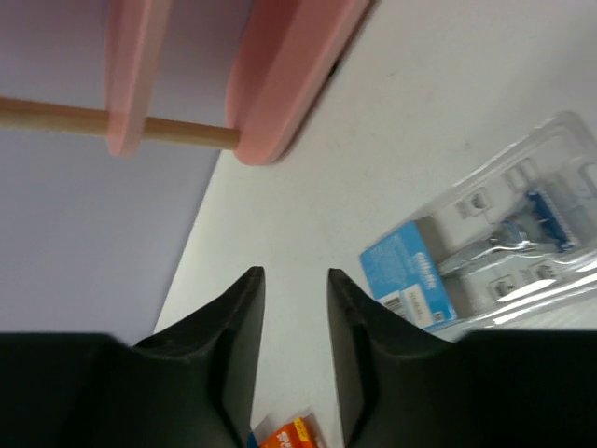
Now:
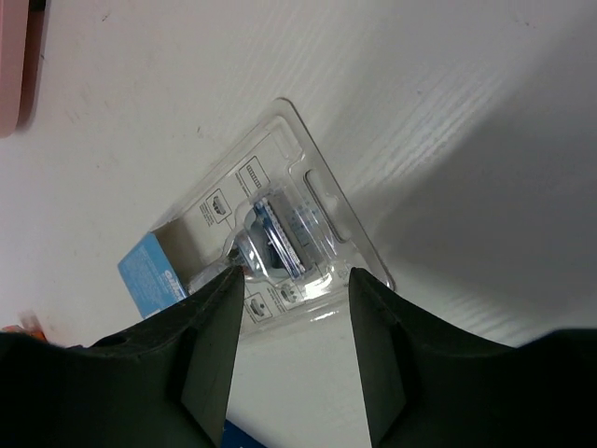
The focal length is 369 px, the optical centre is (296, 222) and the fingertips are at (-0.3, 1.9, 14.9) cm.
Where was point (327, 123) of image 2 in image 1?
out of view
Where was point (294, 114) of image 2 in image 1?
[578, 122]
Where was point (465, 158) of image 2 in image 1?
out of view
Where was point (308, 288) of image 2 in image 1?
[573, 265]
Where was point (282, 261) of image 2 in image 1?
[553, 236]
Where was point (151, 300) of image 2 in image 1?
[391, 282]
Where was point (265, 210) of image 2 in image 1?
[539, 195]
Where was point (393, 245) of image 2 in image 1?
out of view
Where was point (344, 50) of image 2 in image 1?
out of view
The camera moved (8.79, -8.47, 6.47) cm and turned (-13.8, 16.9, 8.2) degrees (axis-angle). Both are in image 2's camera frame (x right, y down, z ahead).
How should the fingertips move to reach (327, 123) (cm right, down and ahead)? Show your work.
In image 1: out of view, so can't triangulate
Depth ~ 15.9 cm
Right of the camera = (x - centre x) * depth / focal length = (327 - 296) * 15.9 / 369 = 1.3 cm
Down from the camera = (y - centre y) * depth / focal length = (123 - 222) * 15.9 / 369 = -4.3 cm
Offset = (right, down, depth) - fingertips = (1.3, -4.3, 15.9) - (-0.3, 1.9, 14.9) = (1.6, -6.2, 1.0) cm
Between the fingers? no
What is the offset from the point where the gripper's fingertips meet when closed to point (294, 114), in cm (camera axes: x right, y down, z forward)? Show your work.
In image 1: (578, 122)
Lens distortion: small
Without the rotation = (578, 122) rotated by (13.8, -16.9, -8.2) degrees = (432, 12)
Disparity in x = 432 - 294 = 138 px
Pixels from centre = 432 - 296 = 136 px
Depth = (focal length * move right - pixels from centre * move ahead) / disparity = (369 * 8.79 - 136 * 6.47) / 138 = (3243.51 - 879.92) / 138 = 2363.59 / 138 = 17.1 cm
Right of the camera = (x - centre x) * depth / focal length = (294 - 296) * 17.1 / 369 = -0.1 cm
Down from the camera = (y - centre y) * depth / focal length = (114 - 222) * 17.1 / 369 = -5.0 cm
Offset = (right, down, depth) - fingertips = (-0.1, -5.0, 17.1) - (-0.3, 1.9, 14.9) = (0.2, -6.9, 2.2) cm
Between the fingers? no
